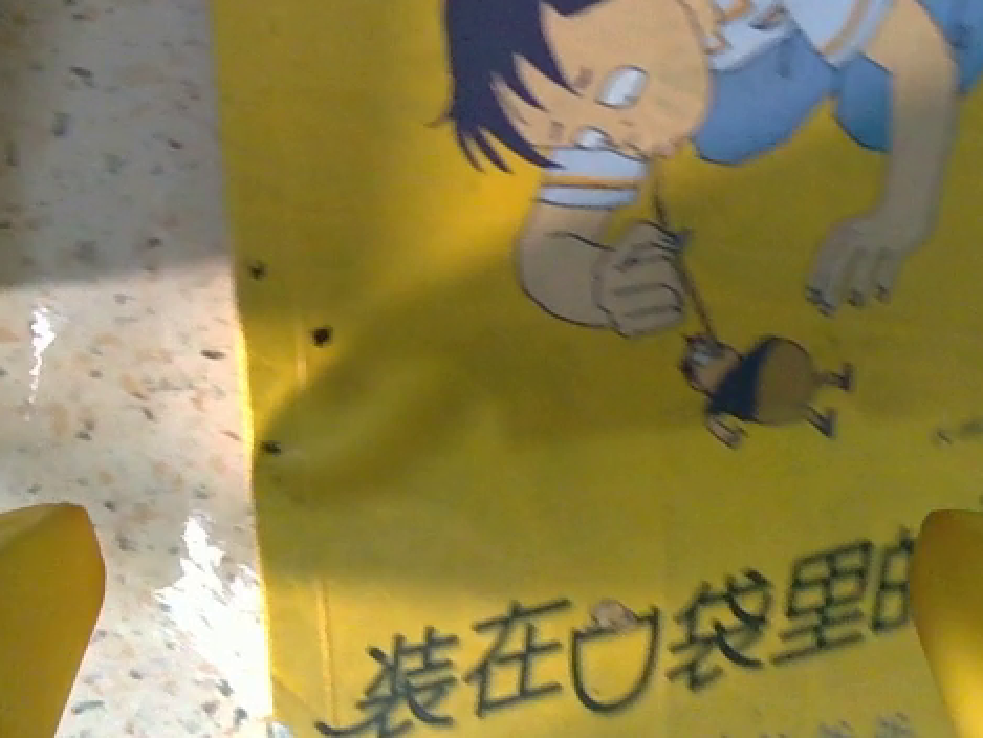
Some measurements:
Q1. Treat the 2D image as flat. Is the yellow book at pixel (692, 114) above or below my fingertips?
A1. above

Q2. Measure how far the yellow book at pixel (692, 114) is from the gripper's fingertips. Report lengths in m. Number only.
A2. 0.059

